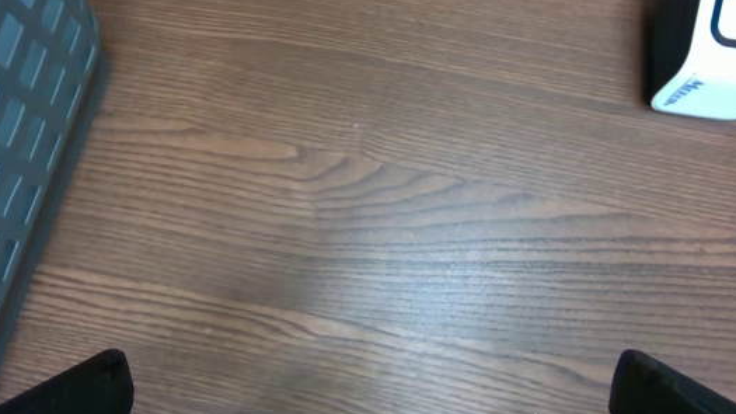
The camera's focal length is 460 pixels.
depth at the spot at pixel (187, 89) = 362 mm.
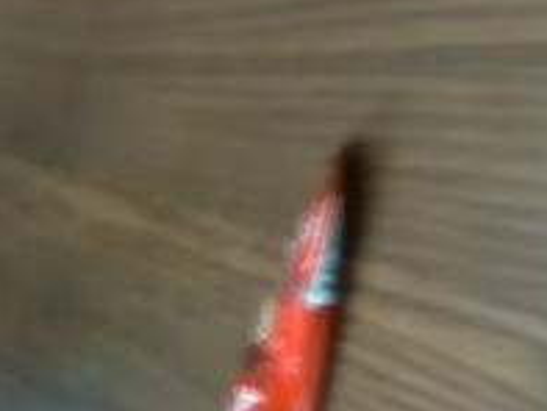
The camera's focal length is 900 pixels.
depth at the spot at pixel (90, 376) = 319 mm.
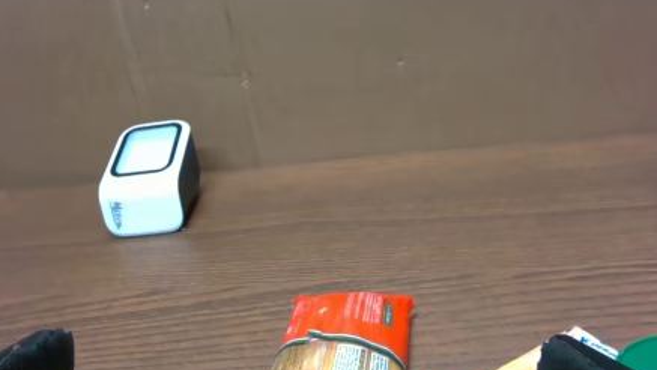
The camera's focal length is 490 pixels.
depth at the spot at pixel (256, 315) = 384 mm.
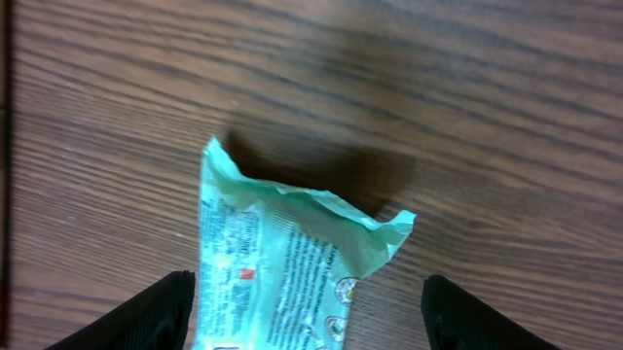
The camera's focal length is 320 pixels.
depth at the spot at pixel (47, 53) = 135 mm.
